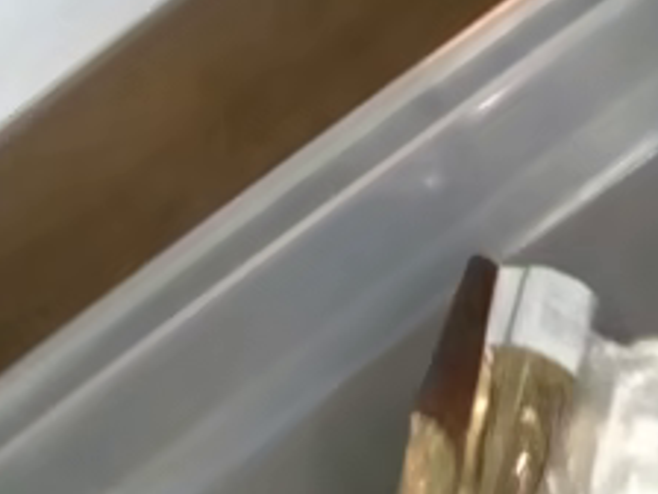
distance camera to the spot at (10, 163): 33.9 cm
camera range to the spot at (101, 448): 23.7 cm
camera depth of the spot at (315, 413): 27.9 cm
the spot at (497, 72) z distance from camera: 20.7 cm
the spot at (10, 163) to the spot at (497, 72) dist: 19.7 cm
